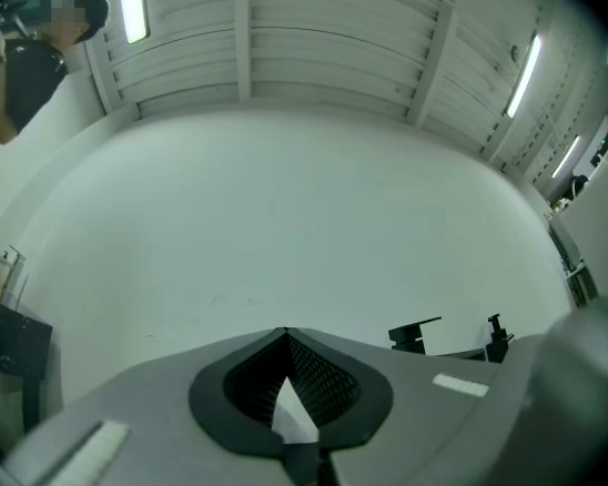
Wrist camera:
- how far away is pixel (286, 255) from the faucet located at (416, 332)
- 11.4 in
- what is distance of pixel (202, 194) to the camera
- 17.4 in
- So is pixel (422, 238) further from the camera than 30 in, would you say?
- Nope
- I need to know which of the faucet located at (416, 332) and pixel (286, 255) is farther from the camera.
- Pixel (286, 255)
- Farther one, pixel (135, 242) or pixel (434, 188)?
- Pixel (434, 188)
